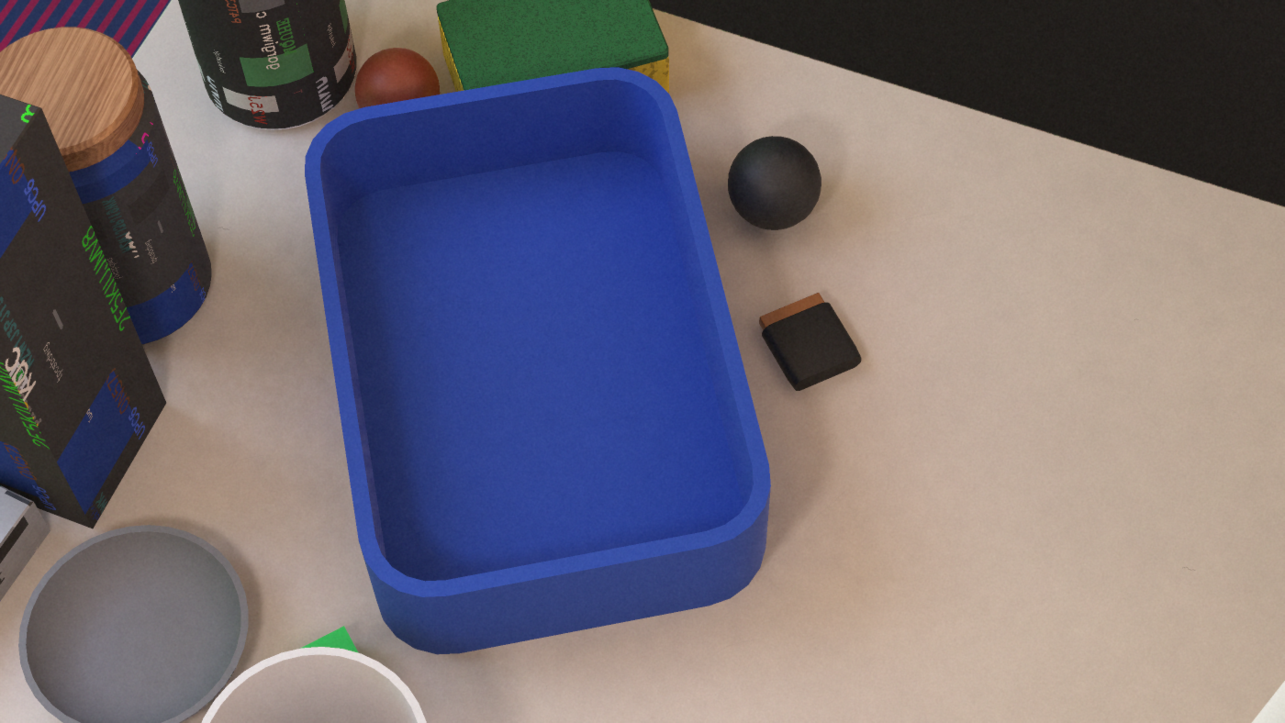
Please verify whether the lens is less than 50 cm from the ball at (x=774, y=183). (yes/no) No
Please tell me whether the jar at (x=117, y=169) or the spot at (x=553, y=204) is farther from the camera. spot at (x=553, y=204)
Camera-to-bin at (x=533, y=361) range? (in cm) 95.6
